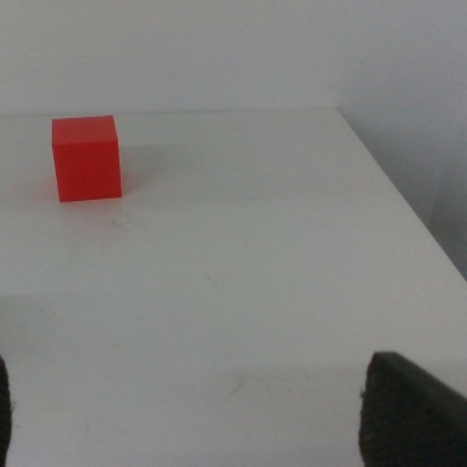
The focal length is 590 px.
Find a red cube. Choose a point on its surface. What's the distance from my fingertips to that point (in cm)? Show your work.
Where the fingertips would meet: pixel (190, 389), depth: about 11.9 cm
Red cube: pixel (86, 148), depth: about 45.6 cm
Ahead = object depth - fingertip depth = 45.6 - 11.9 = 33.7 cm
Right of the fingertips: about -6.2 cm
Down from the fingertips: about -9.8 cm
Distance = sqrt(ahead^2 + right^2 + down^2) = sqrt(33.7^2 + (-6.2)^2 + (-9.8)^2) = 35.6 cm
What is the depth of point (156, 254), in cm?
42.2
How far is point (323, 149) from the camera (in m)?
0.56
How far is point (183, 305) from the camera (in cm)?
37.6
